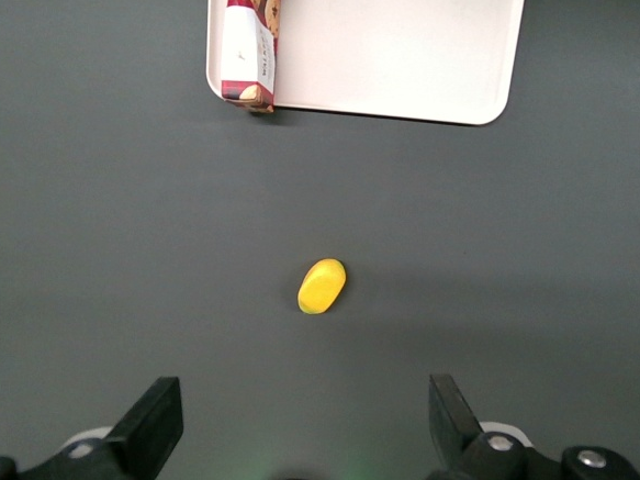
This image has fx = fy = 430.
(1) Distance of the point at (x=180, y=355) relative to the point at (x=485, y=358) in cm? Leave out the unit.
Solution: 44.9
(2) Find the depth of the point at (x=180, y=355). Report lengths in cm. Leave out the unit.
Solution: 64.4
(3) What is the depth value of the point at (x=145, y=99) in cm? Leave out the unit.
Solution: 56.5
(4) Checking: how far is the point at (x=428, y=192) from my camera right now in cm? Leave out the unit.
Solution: 56.0
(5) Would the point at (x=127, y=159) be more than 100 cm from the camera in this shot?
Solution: No.
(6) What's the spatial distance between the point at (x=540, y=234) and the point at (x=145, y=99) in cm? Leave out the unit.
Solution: 55.4
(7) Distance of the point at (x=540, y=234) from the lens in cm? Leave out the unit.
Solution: 55.8
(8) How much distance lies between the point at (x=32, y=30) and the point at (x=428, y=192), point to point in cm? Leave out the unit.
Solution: 55.3
